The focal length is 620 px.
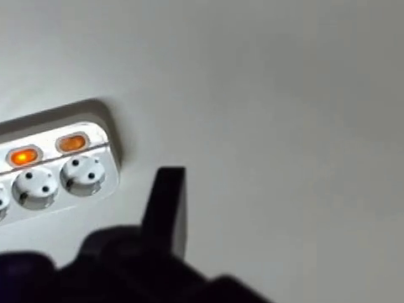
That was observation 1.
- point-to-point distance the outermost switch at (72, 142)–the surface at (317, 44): 24.2 cm
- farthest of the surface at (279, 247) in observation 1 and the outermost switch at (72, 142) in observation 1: the surface at (279, 247) in observation 1
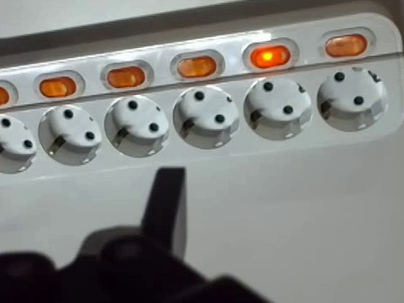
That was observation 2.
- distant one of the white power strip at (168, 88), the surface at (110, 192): the surface at (110, 192)
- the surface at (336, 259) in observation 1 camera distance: 66.3 cm
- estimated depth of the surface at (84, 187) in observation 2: 43.2 cm
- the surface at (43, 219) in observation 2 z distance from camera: 45.0 cm
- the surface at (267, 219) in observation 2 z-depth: 42.7 cm
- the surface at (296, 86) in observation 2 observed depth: 35.1 cm
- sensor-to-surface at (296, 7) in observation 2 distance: 35.5 cm
